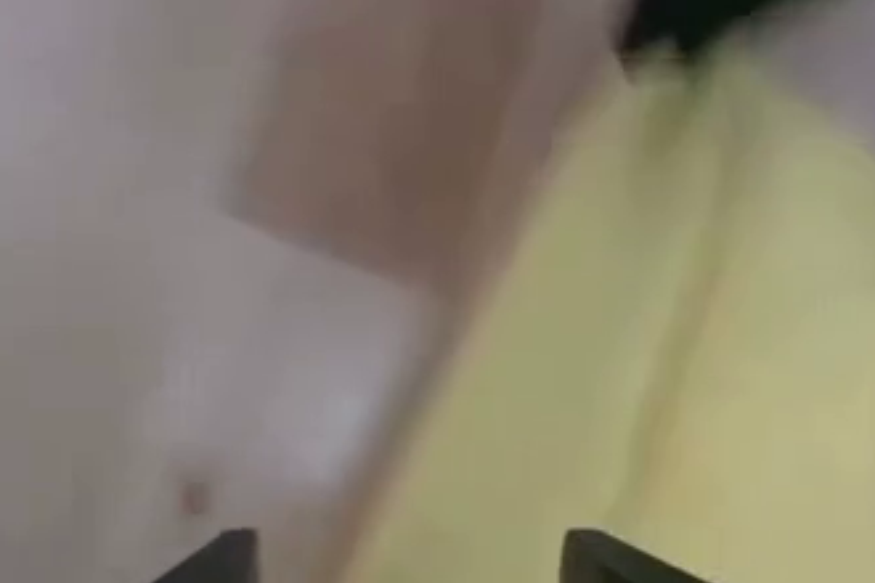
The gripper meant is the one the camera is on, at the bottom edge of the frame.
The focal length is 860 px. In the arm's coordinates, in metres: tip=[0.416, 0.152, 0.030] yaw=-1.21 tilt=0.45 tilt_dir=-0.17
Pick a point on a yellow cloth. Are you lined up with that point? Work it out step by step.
Yellow cloth: at (783, 377)
Where the gripper would land: (325, 524)
Gap right in the picture ≈ 0.097 m
Gap up in the picture ≈ 0.027 m
Picture right, in the arm's axes = (cos(yaw), sin(yaw)) = (cos(-1.21), sin(-1.21)) = (0.353, -0.936)
Picture up, in the arm's axes = (-sin(yaw), cos(yaw)) = (0.936, 0.353)
Move = gap right × picture right + gap up × picture up = 0.097 × (0.353, -0.936) + 0.027 × (0.936, 0.353) = (0.060, -0.081) m
New position = tip + move = (0.416, 0.152) + (0.060, -0.081) = (0.476, 0.071) m
Distance to move = √(0.060² + (-0.081)²) = 0.101 m
Lined up (within 0.02 m)? 0.101 ≥ 0.02, so no
